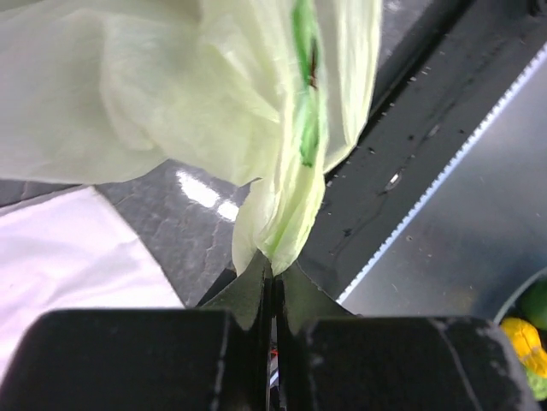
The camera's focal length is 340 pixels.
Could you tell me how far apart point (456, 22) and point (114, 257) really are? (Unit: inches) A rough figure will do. 15
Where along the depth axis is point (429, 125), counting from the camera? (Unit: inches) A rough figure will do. 14
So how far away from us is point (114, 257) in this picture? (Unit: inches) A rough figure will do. 11
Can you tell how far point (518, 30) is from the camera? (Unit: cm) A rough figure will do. 35
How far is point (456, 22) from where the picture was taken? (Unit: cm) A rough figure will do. 33
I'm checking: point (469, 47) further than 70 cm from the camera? No
